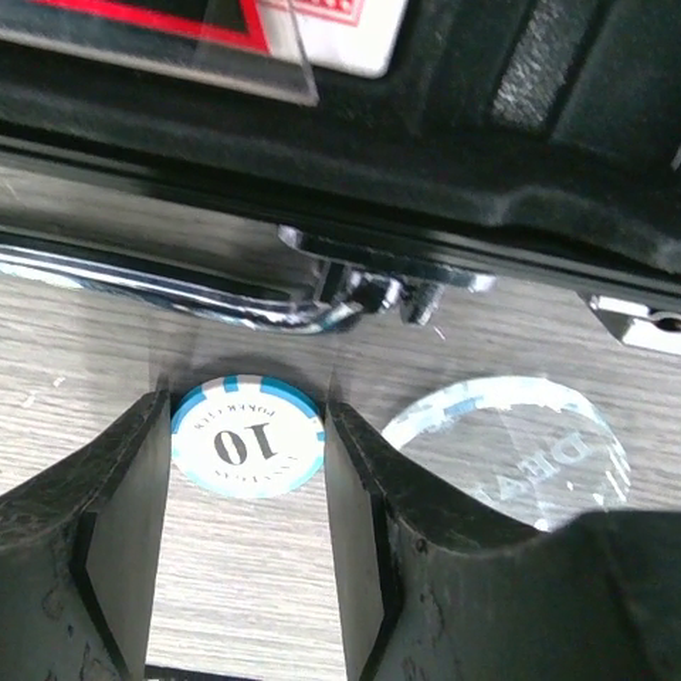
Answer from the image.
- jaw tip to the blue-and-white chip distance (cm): 0.7
